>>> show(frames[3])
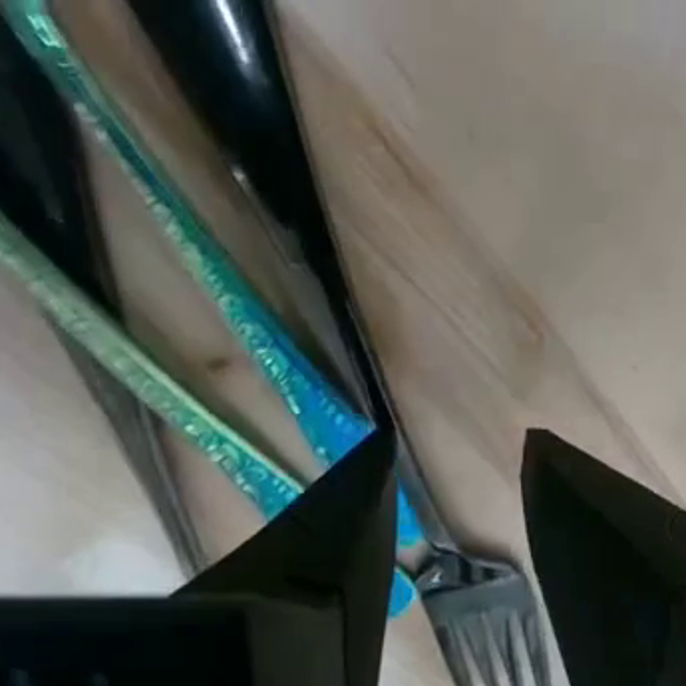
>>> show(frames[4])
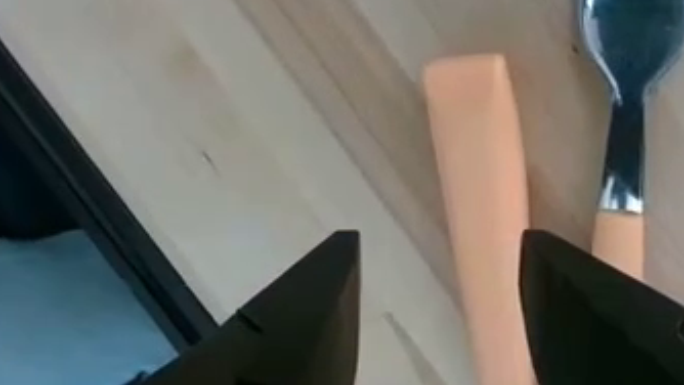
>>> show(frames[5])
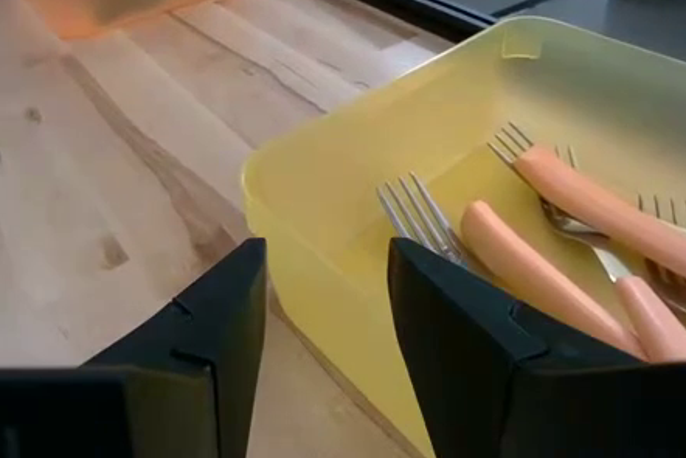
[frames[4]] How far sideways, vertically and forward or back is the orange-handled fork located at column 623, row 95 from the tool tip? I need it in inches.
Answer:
right by 1.5 in, up by 0.7 in, forward by 1.6 in
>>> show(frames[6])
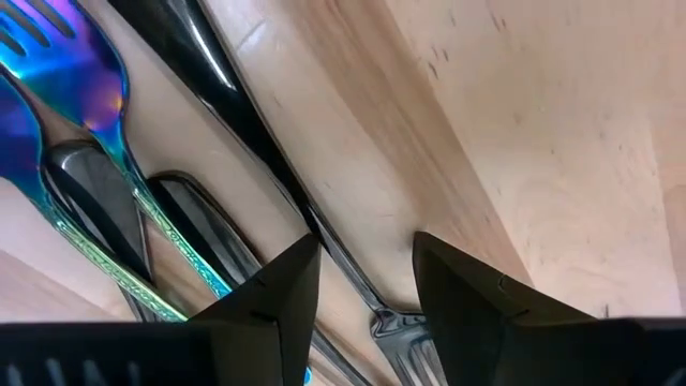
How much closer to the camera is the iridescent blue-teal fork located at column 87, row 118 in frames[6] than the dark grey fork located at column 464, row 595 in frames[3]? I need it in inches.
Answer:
2.8 in
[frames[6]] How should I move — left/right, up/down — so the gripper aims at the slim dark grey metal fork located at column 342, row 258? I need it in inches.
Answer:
left by 0.4 in, down by 0.1 in
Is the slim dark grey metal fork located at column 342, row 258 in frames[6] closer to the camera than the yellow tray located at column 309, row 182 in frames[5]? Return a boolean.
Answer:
true
